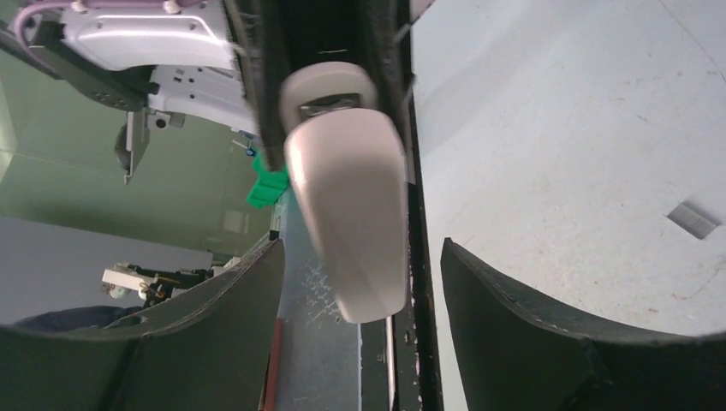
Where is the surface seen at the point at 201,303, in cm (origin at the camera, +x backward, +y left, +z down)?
(-8.4, 3.8, 2.2)

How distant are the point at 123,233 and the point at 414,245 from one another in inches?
79.93

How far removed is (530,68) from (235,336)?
16.56 inches

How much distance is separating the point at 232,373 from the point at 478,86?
0.458 metres

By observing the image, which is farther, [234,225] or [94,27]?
[234,225]

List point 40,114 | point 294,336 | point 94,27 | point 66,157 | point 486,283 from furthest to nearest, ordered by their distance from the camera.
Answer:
point 66,157
point 40,114
point 294,336
point 94,27
point 486,283

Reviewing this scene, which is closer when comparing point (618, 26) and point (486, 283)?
point (486, 283)

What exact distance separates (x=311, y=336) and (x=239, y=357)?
62.0cm

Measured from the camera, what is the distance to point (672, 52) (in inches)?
11.34

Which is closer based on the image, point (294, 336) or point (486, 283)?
point (486, 283)

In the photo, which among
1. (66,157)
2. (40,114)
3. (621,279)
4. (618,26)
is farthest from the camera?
(66,157)

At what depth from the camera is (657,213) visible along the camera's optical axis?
0.270 metres

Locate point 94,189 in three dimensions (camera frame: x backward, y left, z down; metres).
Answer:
(-1.705, 1.267, -0.075)

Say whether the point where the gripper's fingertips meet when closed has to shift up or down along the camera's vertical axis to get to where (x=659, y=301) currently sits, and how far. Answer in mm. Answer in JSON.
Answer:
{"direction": "down", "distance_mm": 51}

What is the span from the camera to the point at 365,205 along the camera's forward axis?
95 mm

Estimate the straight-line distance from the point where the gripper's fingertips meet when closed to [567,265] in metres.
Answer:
0.246

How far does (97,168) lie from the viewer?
1.612 metres

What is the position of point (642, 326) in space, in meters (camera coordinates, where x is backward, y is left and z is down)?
(-0.262, -0.199, 0.087)

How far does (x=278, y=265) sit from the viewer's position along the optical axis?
13.5 centimetres

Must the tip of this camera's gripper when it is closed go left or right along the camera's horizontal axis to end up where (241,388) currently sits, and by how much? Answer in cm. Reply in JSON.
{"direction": "left", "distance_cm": 3.1}

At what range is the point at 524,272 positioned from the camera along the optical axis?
351mm

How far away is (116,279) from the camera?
87.9cm

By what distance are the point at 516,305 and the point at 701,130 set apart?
280mm

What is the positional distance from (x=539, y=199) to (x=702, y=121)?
13.1 centimetres

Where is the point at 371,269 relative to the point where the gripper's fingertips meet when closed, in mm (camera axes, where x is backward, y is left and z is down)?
(34, -3, 3)

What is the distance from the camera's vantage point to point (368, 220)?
0.326 feet

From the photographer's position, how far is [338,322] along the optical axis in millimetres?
606
